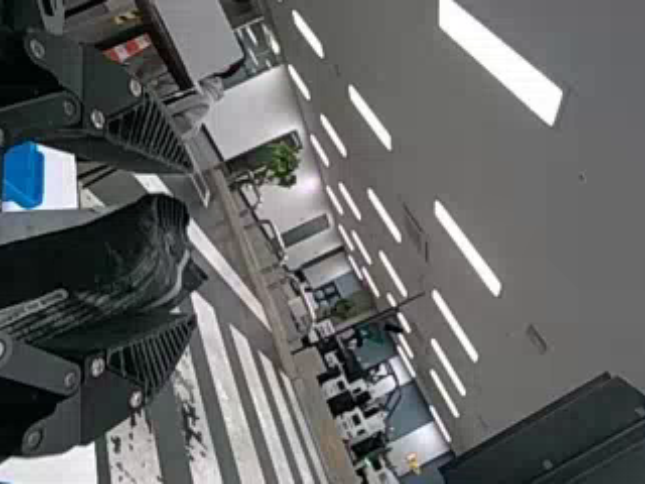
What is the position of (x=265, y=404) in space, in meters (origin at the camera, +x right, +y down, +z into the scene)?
(-0.571, 1.619, 4.382)

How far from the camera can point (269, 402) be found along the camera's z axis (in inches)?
181.65

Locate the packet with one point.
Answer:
(83, 267)

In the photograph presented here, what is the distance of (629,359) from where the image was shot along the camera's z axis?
9.346 ft

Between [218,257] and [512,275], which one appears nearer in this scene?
[512,275]

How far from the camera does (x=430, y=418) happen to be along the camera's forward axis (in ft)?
28.415

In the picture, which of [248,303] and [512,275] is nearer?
[512,275]

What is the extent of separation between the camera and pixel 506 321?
4615 millimetres

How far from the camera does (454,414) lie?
26.412ft

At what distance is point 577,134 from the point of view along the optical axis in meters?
2.444

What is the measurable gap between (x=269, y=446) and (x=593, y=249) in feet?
9.964

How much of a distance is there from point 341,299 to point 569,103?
6.192m

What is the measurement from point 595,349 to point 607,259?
0.956m

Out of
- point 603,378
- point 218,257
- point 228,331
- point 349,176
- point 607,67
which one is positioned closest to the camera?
point 603,378

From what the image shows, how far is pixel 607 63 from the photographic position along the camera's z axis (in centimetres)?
205.4

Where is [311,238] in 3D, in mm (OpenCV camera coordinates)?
(-201, -57, 8160)

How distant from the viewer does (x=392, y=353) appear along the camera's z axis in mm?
8628

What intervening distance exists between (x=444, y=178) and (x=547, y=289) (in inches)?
61.10
